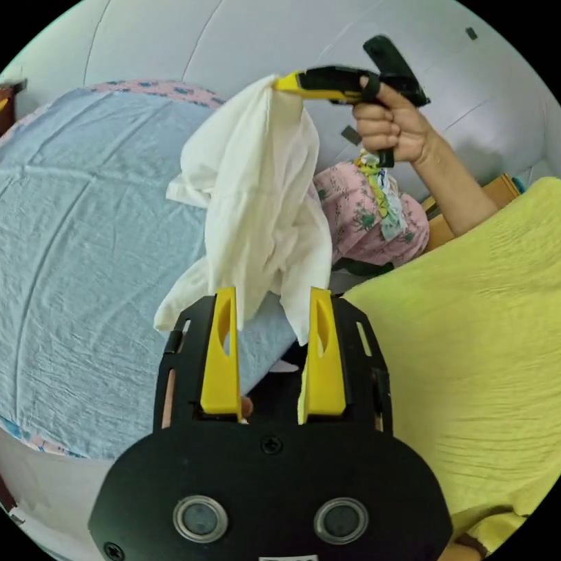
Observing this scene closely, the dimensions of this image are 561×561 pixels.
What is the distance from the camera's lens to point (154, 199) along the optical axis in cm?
46.0

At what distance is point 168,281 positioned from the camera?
0.42m

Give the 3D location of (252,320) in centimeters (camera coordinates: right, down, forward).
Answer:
(-7.3, 10.3, 49.4)

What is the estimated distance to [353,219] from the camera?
4.903ft

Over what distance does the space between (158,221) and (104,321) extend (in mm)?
288

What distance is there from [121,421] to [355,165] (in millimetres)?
2066

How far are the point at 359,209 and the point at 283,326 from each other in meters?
1.31

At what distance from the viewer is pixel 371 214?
147.1cm

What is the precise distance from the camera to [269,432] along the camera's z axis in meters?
0.05

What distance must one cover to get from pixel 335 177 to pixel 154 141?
4.634 feet

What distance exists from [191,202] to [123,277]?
28.2 cm

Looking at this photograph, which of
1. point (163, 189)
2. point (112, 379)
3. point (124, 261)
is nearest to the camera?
point (112, 379)

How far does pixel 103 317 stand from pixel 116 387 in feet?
0.50

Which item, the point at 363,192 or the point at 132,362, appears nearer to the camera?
the point at 132,362

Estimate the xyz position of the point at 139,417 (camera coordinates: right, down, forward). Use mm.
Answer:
(-292, 280, 275)

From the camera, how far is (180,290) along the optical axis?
1.271 feet

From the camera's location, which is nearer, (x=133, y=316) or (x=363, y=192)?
(x=133, y=316)

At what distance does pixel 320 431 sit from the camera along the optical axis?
4.7cm

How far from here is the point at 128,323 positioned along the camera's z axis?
1.105 feet

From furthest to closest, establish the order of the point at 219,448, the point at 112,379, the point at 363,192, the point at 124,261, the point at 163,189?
the point at 363,192, the point at 163,189, the point at 124,261, the point at 112,379, the point at 219,448

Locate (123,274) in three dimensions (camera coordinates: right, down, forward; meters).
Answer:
(-0.360, -0.020, 0.363)

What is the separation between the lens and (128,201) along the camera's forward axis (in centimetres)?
41.4

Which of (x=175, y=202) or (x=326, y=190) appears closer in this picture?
(x=175, y=202)
